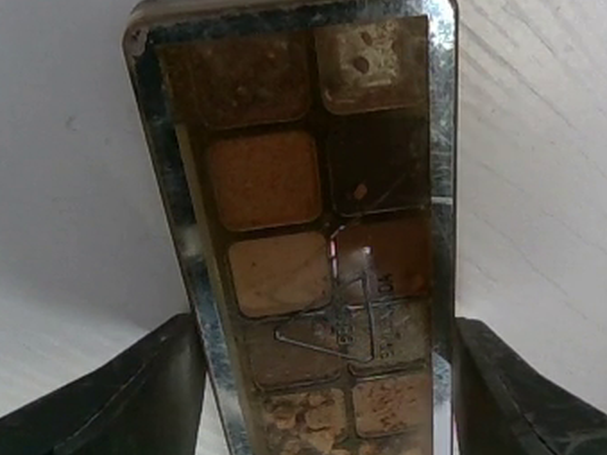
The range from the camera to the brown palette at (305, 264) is 13 centimetres.
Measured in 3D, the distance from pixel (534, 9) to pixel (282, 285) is 7 centimetres.
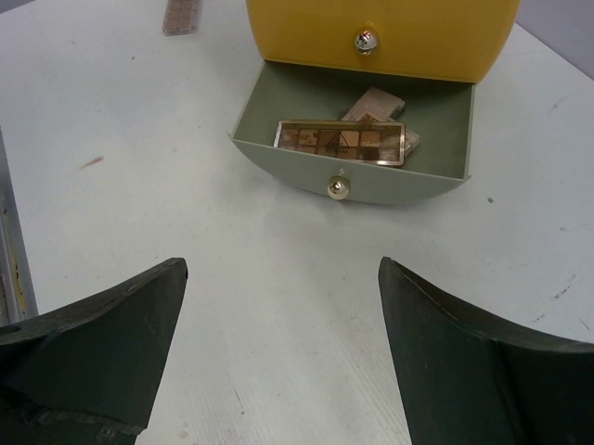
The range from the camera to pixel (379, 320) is 35 centimetres.
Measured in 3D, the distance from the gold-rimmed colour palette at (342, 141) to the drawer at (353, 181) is 5 centimetres.
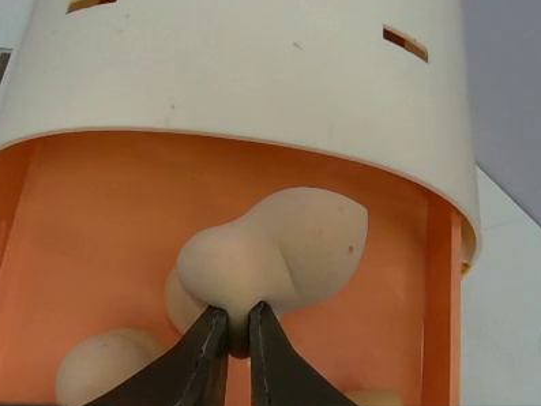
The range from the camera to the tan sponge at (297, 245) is 14 centimetres.
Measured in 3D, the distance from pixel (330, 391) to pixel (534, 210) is 42 centimetres.
